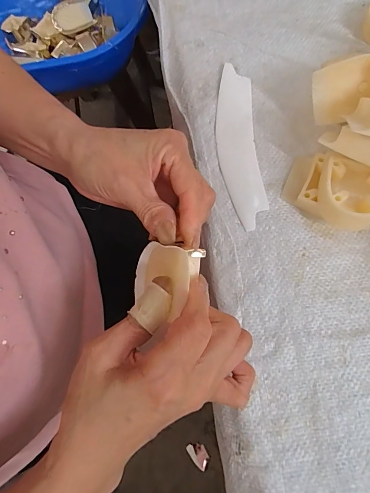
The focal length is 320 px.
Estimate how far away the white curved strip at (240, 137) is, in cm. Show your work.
Edges: (226, 62), (251, 232)
Actual size ≈ 15.4 cm
Size in pixels = sqrt((251 - 226)^2 + (232 - 62)^2) = 172 px
Depth = focal length * actual size / size in pixels = 320 * 15.4 / 172 = 28.7 cm
